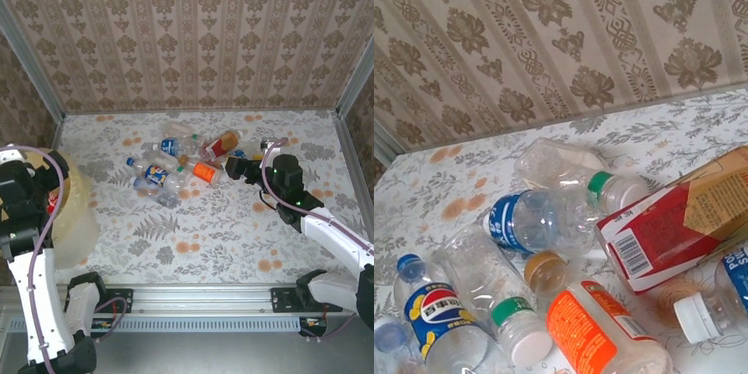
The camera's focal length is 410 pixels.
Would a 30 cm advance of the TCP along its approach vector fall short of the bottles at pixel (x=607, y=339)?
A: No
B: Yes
A
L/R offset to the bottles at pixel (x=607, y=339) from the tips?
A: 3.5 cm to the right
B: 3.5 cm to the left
A
